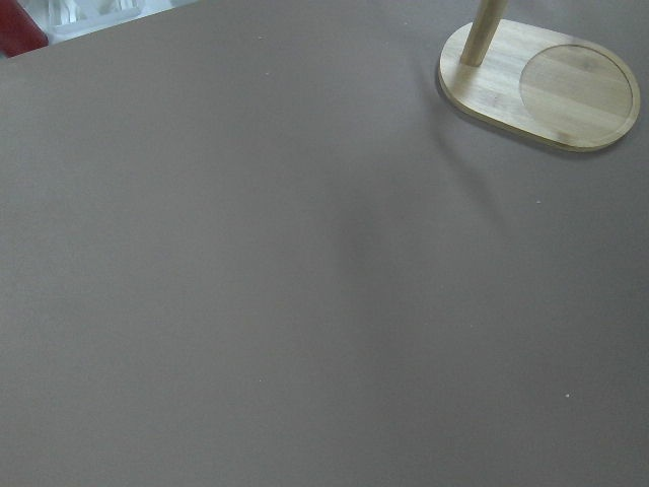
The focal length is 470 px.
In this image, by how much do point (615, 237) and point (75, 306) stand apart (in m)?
0.541

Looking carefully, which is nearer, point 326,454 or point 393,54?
point 326,454

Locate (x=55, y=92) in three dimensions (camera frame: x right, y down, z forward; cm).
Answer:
(-31.0, -17.6, 54.0)

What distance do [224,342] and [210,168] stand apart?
0.185 metres

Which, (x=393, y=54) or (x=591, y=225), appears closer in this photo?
(x=591, y=225)

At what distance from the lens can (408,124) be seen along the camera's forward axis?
0.513m

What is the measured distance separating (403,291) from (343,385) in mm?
106

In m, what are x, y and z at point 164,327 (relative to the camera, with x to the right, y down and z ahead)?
(-0.156, 0.079, 0.458)

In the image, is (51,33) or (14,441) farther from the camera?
(51,33)

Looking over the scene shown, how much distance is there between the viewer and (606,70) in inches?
20.29

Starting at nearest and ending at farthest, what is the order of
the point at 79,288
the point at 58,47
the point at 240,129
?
the point at 79,288 → the point at 240,129 → the point at 58,47

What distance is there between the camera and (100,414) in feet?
1.434

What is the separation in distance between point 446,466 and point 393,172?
285 millimetres

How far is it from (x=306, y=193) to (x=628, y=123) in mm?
348

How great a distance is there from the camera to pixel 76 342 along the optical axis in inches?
17.99

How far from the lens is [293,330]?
45.4 centimetres

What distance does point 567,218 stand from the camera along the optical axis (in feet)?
1.565

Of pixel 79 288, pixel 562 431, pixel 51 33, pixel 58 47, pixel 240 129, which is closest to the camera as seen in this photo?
pixel 562 431

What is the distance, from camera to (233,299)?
0.464 m

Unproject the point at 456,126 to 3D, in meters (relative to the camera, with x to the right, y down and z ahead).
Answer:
(0.143, -0.130, 0.511)

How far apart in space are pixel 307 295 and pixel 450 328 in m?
0.140

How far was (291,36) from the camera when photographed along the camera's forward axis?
0.551m

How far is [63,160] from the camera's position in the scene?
514 mm
